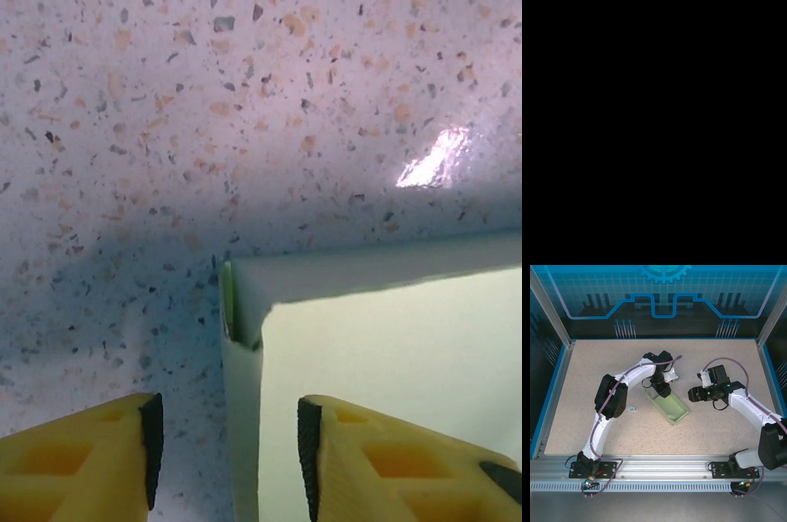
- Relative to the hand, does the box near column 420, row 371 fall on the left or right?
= right
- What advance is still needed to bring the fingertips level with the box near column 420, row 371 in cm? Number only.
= 3.3
